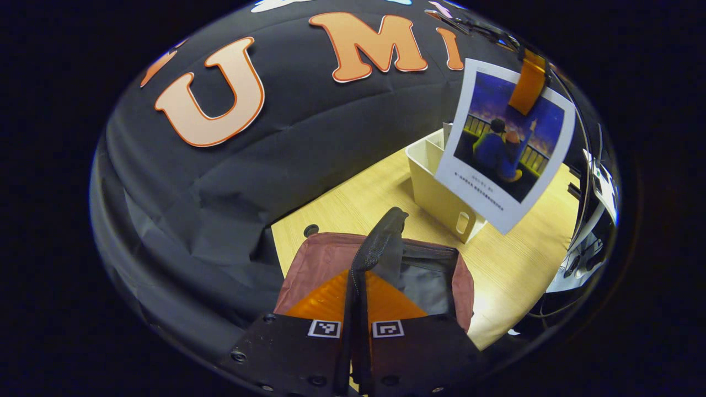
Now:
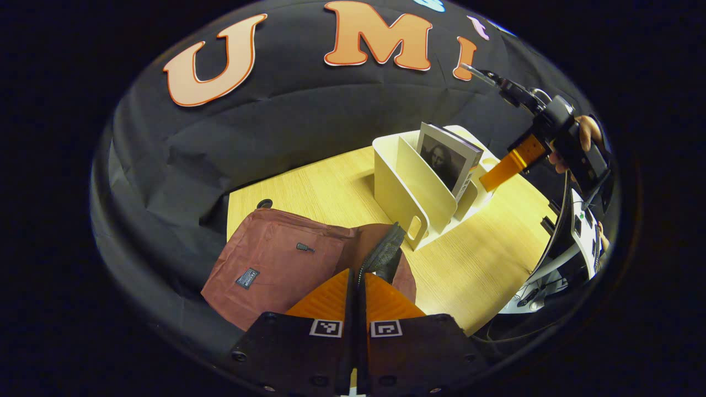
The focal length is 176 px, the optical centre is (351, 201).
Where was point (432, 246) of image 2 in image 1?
[480, 236]
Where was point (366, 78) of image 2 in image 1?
[377, 88]
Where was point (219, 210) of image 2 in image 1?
[265, 243]
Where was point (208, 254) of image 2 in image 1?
[264, 285]
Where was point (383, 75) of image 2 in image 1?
[390, 82]
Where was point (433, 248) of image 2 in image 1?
[482, 237]
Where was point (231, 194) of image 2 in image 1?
[273, 226]
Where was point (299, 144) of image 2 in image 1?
[330, 165]
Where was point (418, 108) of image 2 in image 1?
[429, 108]
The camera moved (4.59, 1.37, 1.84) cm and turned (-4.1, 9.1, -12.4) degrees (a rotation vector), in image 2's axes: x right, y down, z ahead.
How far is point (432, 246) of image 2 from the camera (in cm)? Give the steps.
In image 1: (480, 236)
Lens distortion: too large to triangulate
Depth by eye ≈ 37.2 cm
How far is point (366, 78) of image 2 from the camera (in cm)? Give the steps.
In image 1: (377, 88)
Lens distortion: too large to triangulate
Depth by eye ≈ 39.1 cm
